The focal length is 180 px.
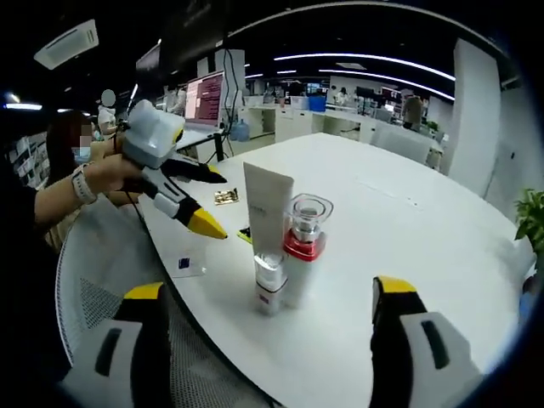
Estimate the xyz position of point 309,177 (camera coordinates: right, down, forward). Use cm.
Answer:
(12.6, -8.3, 55.8)

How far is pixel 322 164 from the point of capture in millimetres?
652

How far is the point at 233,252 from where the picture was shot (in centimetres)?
31.4

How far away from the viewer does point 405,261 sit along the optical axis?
0.265m

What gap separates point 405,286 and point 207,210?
422mm

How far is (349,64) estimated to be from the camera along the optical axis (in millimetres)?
3627

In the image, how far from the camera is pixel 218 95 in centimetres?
54.3

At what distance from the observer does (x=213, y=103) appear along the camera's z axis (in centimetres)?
57.2

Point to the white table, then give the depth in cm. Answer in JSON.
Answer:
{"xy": [408, 220], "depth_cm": 36.4}

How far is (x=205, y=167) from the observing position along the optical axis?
281 millimetres

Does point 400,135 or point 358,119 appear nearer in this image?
point 400,135

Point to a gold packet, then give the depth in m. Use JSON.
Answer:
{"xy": [226, 197], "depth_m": 0.470}

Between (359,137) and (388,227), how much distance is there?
7.030 ft

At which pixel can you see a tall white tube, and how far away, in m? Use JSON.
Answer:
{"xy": [267, 204], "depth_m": 0.174}

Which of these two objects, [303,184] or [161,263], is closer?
[161,263]

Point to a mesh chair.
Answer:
(93,298)

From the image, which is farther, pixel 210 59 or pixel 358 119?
pixel 358 119

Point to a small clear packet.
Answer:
(189, 263)

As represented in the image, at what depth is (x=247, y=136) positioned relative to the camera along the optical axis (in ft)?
11.241

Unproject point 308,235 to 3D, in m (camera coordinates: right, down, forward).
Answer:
(0.034, 0.029, 0.155)

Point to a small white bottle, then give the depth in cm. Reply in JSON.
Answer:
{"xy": [267, 285], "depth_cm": 16.5}

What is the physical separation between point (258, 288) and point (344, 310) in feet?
0.457

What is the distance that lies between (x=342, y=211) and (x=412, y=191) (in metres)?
0.341
